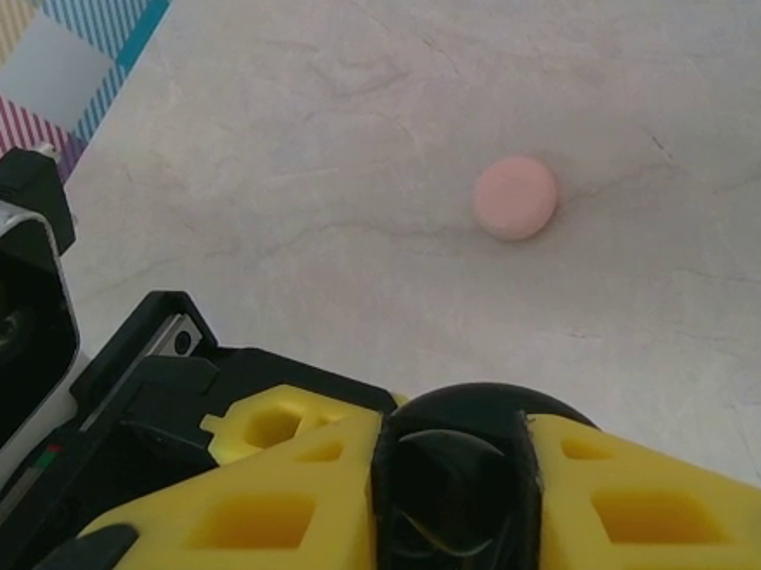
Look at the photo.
the small round salmon-pink puck grasp width: 50mm
the small round salmon-pink puck depth estimate: 383mm
